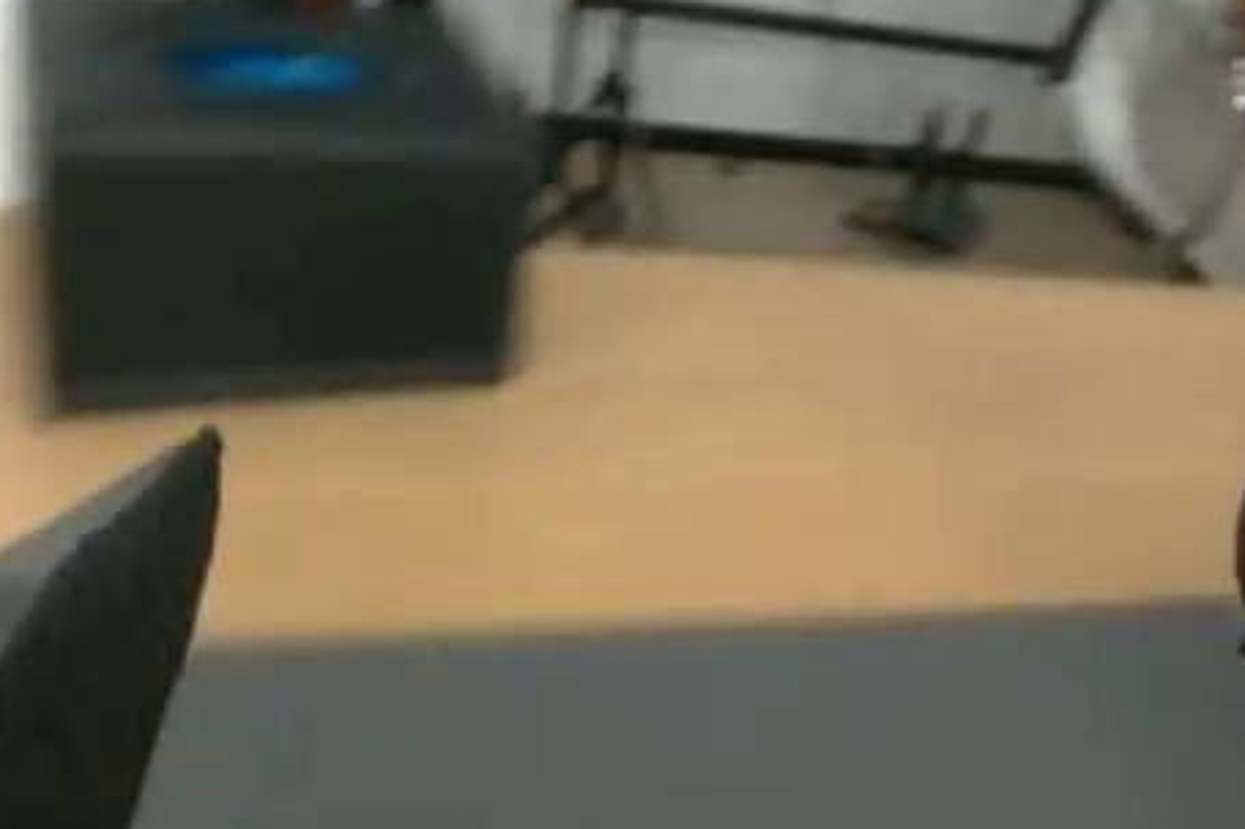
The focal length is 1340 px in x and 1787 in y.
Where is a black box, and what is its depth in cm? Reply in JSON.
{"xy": [283, 201], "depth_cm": 52.0}
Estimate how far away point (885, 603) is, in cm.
53.6
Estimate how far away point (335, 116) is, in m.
0.53
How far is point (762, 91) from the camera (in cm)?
323.2
